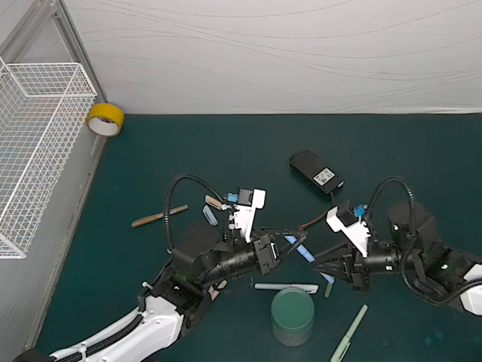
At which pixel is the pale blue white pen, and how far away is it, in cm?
(312, 288), 89.1 cm
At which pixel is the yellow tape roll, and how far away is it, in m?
(102, 121), 1.229 m
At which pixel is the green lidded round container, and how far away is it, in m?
(293, 310), 0.765 m
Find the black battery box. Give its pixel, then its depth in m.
(306, 164), 1.104 m
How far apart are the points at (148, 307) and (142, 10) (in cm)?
72.1
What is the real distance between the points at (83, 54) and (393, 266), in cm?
92.9
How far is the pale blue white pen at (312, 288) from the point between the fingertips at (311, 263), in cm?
16.8
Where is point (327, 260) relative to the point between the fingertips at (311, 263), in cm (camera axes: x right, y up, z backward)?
2.6, 1.4, 3.0
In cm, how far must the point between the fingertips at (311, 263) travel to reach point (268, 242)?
10.8
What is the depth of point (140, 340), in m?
0.53
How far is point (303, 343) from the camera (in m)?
0.82
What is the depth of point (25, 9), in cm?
89.1
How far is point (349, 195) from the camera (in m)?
1.07
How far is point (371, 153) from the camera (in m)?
1.13
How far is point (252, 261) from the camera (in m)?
0.68
